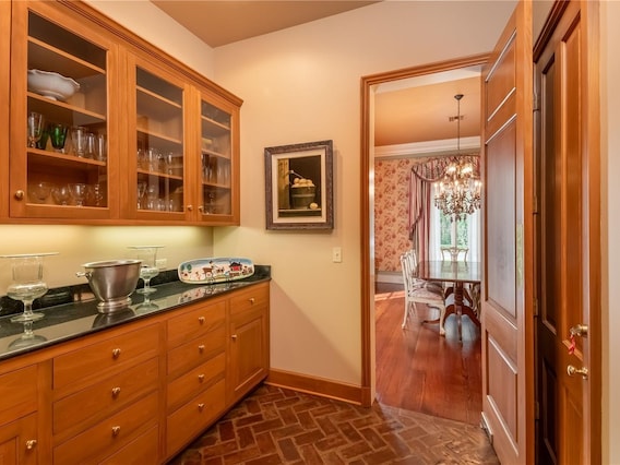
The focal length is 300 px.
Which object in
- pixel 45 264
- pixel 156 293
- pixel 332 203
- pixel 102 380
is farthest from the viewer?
pixel 332 203

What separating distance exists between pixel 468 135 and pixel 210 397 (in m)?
5.75

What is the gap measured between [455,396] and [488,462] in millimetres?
667

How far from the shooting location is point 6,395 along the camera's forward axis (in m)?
1.06

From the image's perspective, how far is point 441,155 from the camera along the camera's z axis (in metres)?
6.05

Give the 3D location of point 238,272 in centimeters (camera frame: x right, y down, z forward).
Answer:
(-59, 33, 249)

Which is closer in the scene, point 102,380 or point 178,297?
point 102,380

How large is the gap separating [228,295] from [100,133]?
4.12 feet

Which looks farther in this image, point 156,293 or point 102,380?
point 156,293

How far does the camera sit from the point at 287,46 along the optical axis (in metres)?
2.57

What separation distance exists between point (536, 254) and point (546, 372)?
587 mm

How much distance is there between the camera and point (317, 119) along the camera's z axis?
8.09 ft

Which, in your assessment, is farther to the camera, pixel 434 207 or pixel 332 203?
pixel 434 207

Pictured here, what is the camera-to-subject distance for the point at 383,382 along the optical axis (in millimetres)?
2642

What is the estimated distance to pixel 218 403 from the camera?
2.04m

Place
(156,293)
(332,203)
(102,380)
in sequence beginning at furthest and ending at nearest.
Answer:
(332,203), (156,293), (102,380)

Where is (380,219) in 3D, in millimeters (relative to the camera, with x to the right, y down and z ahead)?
(1625, -293, 6866)

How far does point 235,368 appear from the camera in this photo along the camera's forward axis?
7.24ft

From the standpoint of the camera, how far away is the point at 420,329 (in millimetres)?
3929

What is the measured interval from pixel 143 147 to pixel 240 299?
1.24 metres

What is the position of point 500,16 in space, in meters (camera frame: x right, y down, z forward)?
(1.25, -1.42, 1.95)

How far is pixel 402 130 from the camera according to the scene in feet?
17.1

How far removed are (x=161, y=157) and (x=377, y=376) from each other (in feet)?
8.44
